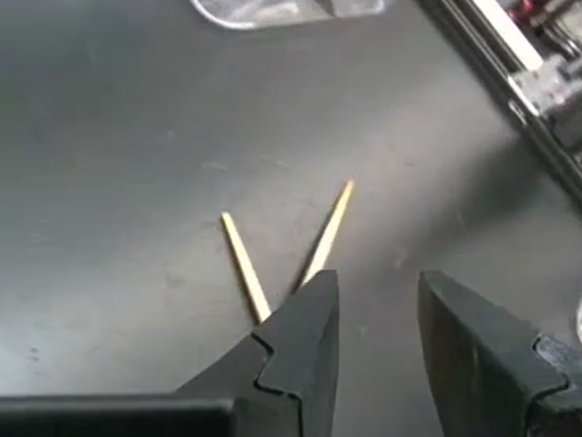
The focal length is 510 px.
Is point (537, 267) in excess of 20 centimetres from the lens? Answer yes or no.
yes
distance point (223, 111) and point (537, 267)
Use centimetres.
29.0
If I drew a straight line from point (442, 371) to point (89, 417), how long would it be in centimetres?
6.7
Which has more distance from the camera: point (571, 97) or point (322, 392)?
point (571, 97)
